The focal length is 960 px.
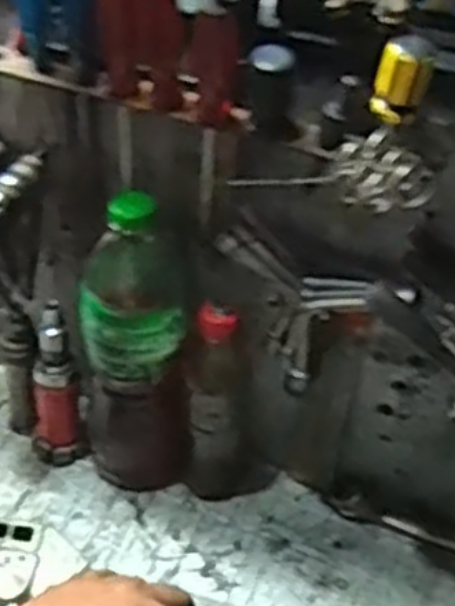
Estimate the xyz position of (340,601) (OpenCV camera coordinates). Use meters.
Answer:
(0.085, 0.227, 0.735)

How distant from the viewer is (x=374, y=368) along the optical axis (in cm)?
71.4

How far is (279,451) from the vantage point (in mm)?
823

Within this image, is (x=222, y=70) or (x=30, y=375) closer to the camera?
(x=222, y=70)

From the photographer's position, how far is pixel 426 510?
0.778 meters

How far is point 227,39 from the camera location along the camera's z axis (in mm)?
530

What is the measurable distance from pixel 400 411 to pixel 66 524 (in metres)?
0.278

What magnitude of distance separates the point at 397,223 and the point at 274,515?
0.940 ft

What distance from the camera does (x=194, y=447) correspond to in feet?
2.506

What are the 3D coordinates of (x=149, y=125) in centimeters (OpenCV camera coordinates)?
(-5.2, -11.6, 63.3)

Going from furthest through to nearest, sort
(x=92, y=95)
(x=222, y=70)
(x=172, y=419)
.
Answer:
(x=172, y=419)
(x=92, y=95)
(x=222, y=70)

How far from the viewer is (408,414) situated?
72.4 cm

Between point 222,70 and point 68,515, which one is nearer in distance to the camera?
point 222,70

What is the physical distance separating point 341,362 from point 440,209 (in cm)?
15.7

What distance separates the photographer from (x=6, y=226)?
711mm

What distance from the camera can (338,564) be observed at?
758mm

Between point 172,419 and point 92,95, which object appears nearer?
point 92,95

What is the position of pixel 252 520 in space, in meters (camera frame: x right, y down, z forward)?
(0.020, 0.177, 0.784)

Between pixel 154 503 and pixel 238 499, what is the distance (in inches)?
2.75

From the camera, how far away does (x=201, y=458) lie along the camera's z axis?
2.533 ft

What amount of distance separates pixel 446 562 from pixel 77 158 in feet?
1.376

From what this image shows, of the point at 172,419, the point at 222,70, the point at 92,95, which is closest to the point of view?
the point at 222,70

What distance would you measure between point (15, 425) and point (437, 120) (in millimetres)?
457
